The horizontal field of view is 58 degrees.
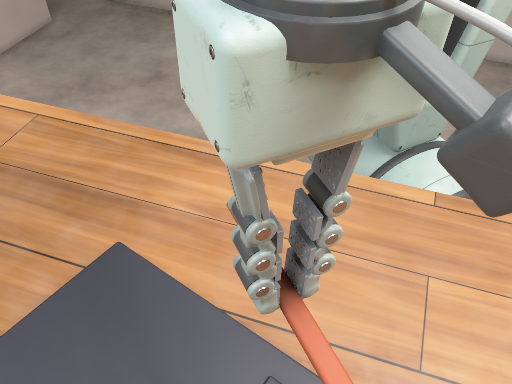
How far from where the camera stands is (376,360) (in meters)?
0.46

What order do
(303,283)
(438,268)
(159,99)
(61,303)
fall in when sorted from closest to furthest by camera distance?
(303,283)
(61,303)
(438,268)
(159,99)

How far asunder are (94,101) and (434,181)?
5.723 ft

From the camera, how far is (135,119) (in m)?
2.04

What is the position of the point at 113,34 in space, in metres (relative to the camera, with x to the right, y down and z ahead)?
(-0.821, -0.908, 2.641)

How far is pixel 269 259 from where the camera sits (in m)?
0.22

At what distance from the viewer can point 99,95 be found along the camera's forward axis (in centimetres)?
218.0

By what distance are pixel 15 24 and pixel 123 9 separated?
2.155 ft

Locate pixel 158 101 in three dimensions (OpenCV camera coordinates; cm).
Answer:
(-45.7, -42.4, 214.8)

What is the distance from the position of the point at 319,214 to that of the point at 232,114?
0.10 meters

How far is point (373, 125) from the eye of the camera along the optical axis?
0.546ft

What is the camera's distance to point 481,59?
0.81m

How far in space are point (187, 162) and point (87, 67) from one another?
195.9 cm

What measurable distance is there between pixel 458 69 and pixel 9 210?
0.61m

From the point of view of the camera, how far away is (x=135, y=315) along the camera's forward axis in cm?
48.1

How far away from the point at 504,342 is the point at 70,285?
18.32 inches

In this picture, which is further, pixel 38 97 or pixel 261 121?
pixel 38 97

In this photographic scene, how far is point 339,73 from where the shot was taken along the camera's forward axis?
5.59 inches

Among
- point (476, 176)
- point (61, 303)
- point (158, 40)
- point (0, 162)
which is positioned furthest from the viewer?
point (158, 40)

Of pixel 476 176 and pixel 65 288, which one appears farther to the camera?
pixel 65 288

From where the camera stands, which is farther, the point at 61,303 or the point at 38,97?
the point at 38,97

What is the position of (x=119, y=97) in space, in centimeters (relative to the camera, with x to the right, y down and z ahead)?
(-64.6, -44.8, 217.0)

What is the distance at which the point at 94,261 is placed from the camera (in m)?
0.53
